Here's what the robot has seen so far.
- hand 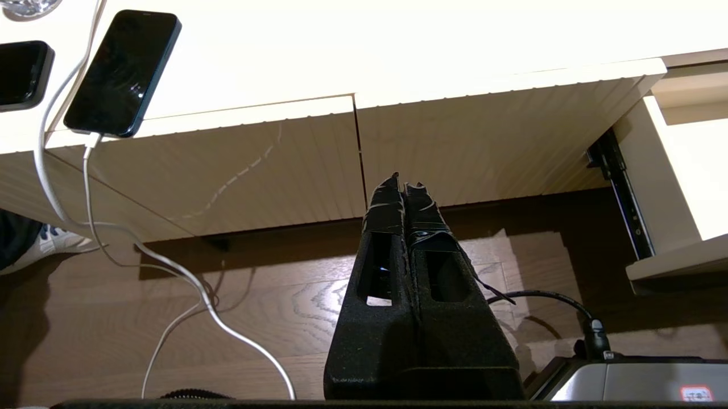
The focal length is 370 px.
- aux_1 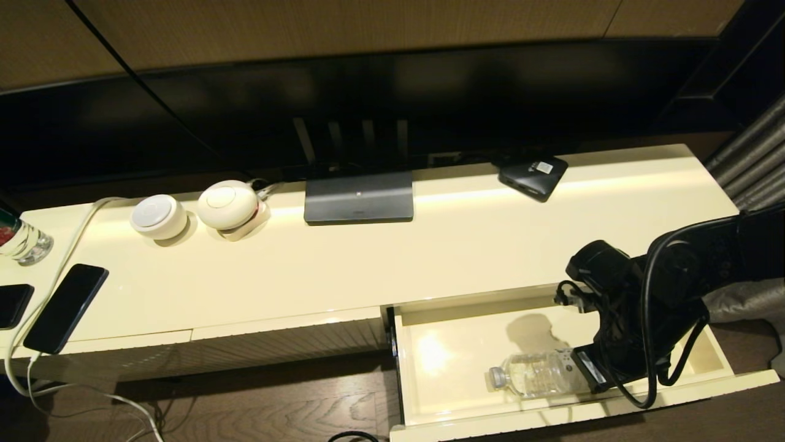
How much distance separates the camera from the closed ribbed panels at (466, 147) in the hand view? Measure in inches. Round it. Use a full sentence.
Seen from the camera, the closed ribbed panels at (466, 147) in the hand view lies at a depth of 18 inches.
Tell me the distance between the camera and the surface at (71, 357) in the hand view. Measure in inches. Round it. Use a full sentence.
The camera sees the surface at (71, 357) in the hand view at a depth of 32 inches.
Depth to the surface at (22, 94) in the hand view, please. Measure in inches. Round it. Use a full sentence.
The photo places the surface at (22, 94) in the hand view at a depth of 15 inches.
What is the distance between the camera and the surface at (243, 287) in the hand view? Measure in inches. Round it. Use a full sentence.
The depth at the surface at (243, 287) in the hand view is 31 inches.
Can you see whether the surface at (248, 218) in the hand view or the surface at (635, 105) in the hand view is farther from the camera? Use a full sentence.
As for the surface at (248, 218) in the hand view and the surface at (635, 105) in the hand view, the farther away is the surface at (248, 218) in the hand view.
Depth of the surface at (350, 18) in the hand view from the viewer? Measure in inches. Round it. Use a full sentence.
From the lens, the surface at (350, 18) in the hand view is about 16 inches away.
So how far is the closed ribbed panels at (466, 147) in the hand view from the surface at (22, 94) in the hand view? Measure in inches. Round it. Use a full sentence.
In the real scene, the closed ribbed panels at (466, 147) in the hand view and the surface at (22, 94) in the hand view are separated by 20 inches, point to point.
